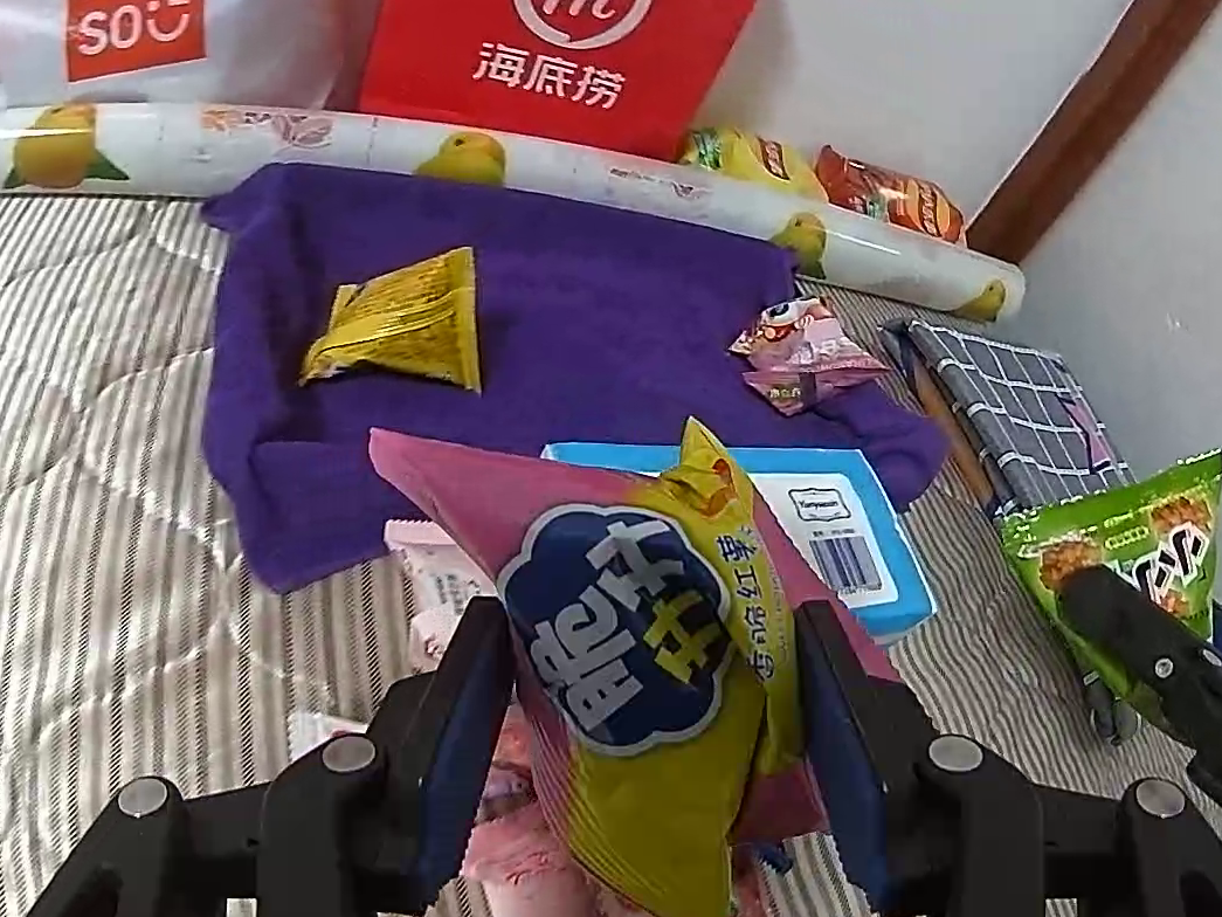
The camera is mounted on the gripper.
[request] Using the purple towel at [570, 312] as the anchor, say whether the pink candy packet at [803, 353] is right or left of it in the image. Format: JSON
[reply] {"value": "right"}
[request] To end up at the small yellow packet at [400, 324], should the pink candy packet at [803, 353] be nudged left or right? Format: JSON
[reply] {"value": "left"}
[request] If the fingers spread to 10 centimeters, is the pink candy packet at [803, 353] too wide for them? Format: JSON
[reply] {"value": false}
